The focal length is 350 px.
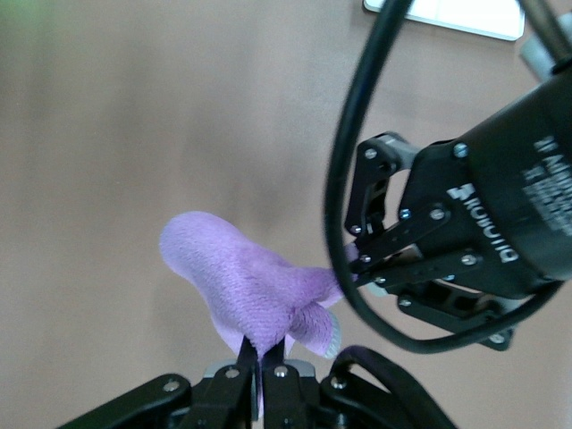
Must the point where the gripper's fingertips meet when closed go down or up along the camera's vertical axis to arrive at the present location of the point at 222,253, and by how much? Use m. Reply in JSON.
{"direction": "up", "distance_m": 0.042}

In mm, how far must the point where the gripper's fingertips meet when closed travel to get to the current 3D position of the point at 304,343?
21

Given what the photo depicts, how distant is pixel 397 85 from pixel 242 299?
1.455 ft

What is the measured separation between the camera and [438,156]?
16.2 cm

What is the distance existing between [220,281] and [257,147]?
325 millimetres

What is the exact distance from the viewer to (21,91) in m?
0.437

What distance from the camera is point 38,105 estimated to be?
43.8 centimetres

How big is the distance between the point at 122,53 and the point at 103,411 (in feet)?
1.581

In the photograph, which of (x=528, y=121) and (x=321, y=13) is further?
(x=321, y=13)

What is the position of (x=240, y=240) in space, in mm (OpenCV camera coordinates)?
(-25, 13, 183)

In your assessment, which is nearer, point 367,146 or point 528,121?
point 528,121

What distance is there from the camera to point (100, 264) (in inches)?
16.72

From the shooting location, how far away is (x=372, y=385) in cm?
10.7

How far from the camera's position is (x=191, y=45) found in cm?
46.8

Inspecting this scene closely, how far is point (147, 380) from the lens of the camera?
419mm

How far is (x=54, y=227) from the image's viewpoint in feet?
1.388

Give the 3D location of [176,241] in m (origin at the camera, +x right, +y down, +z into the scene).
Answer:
(-0.057, 0.013, 0.177)

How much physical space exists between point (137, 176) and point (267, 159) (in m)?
0.169

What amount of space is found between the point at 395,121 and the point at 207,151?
0.864 feet

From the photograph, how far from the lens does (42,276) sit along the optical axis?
1.366ft

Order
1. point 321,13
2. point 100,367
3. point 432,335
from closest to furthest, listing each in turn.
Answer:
point 100,367 → point 432,335 → point 321,13

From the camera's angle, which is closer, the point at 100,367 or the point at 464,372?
the point at 100,367

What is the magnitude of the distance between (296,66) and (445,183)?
1.239 feet

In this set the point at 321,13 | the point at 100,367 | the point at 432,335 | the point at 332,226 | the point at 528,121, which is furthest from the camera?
the point at 321,13

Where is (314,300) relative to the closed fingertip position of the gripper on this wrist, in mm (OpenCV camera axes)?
(24, -18, 6)

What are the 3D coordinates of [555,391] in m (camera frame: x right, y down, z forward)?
(0.362, 0.239, 0.466)

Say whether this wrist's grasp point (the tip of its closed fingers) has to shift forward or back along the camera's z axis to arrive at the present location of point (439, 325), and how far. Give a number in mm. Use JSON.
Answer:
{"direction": "forward", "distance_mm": 21}
